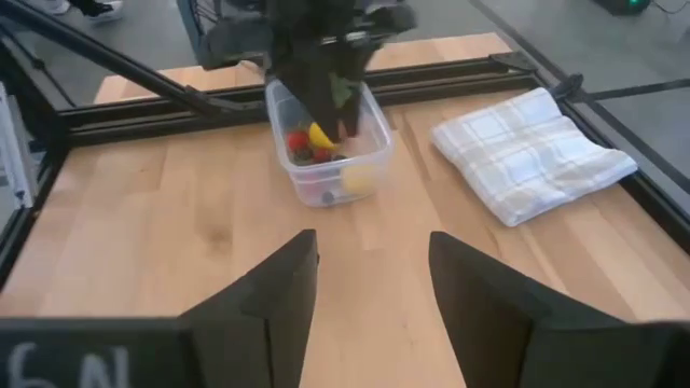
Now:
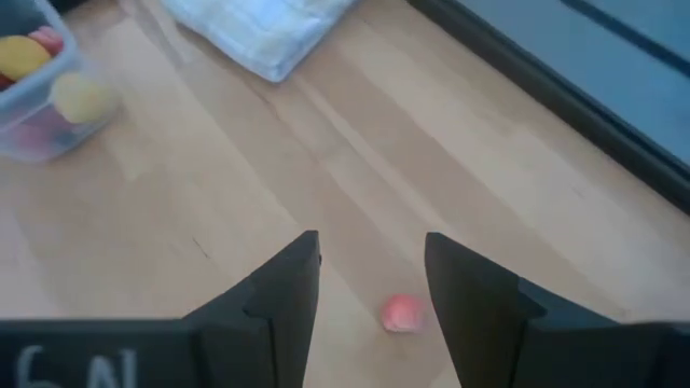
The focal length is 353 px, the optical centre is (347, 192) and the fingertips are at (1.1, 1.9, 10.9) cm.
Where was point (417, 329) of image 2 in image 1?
out of view
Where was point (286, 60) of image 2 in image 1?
[527, 214]
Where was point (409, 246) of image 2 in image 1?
out of view
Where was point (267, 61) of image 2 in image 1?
[512, 209]
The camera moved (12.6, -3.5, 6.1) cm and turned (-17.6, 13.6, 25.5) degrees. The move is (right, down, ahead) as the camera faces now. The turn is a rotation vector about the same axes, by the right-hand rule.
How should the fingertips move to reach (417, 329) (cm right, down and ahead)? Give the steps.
Match in image 1: out of view, so can't triangulate
Depth ~ 25.0 cm
Right of the camera = (x - centre x) * depth / focal length = (417 - 347) * 25.0 / 353 = 5.0 cm
Down from the camera = (y - centre y) * depth / focal length = (329 - 192) * 25.0 / 353 = 9.7 cm
Offset = (right, down, depth) - fingertips = (5.0, 9.7, 25.0) - (1.1, 1.9, 10.9) = (3.9, 7.8, 14.1) cm
Would the fingertips close on that exact spot? no
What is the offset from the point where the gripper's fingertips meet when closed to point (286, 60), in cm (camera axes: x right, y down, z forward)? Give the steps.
Match in image 1: (527, 214)
Lens distortion: small
Corrected for the turn = (527, 214) rotated by (17.6, -13.6, -25.5) degrees = (409, 49)
Shift in x = 409 - 286 = 123 px
Pixels from centre = 409 - 347 = 62 px
Depth = (focal length * move right - pixels from centre * move ahead) / shift = (353 * 12.6 - 62 * 6.1) / 123 = (4447.8 - 378.2) / 123 = 4069.6 / 123 = 33.1 cm
Right of the camera = (x - centre x) * depth / focal length = (286 - 347) * 33.1 / 353 = -5.7 cm
Down from the camera = (y - centre y) * depth / focal length = (60 - 192) * 33.1 / 353 = -12.4 cm
Offset = (right, down, depth) - fingertips = (-5.7, -12.4, 33.1) - (1.1, 1.9, 10.9) = (-6.8, -14.3, 22.2) cm
Would the fingertips close on that exact spot? no
